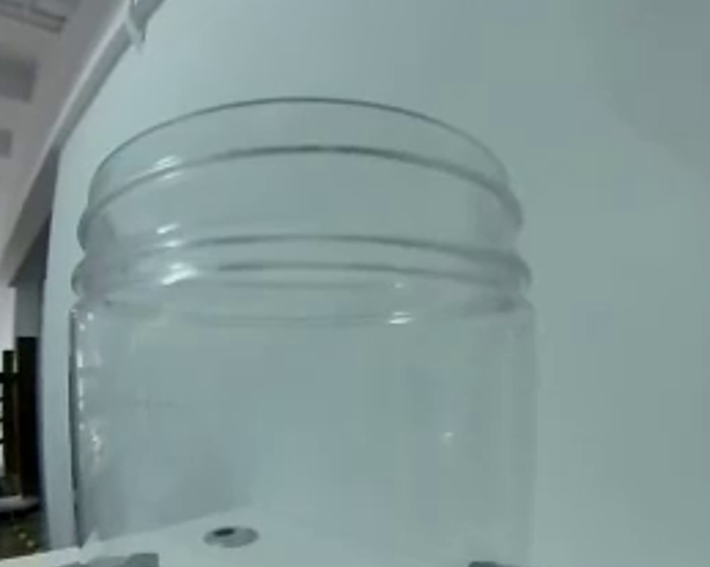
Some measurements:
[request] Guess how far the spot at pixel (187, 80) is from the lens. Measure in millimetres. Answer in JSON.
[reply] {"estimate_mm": 884}
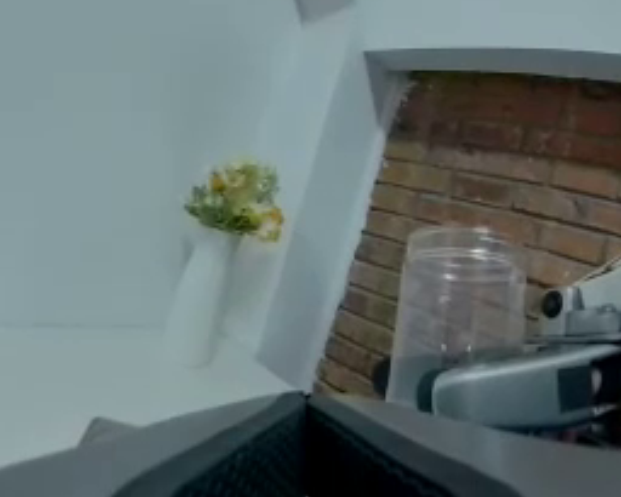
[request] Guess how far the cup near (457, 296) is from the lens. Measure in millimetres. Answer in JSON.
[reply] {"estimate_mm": 160}
